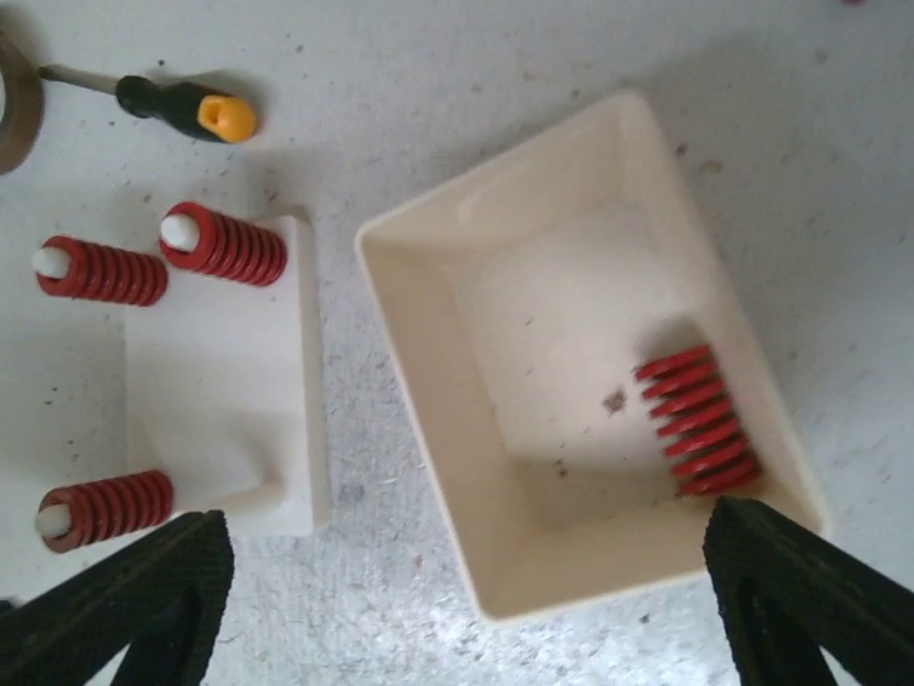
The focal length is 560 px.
Question: Still short of the screwdriver at (186, 107) after the jaws advance 320 mm straight ahead? Reply YES or NO.
Answer: NO

Question: Still short of the white base plate at (214, 400) after the jaws advance 100 mm straight ahead? Reply YES or NO.
Answer: YES

Question: Still short of the large red spring at (697, 422) after the jaws advance 170 mm straight ahead? Reply YES or NO.
Answer: NO

Question: Still short of the cream tray at (429, 372) after the jaws advance 300 mm straight ahead? Reply YES or NO.
Answer: NO

Question: What's the left-right separation from the fingertips to the cream tray at (429, 372)?
Answer: left by 12 mm

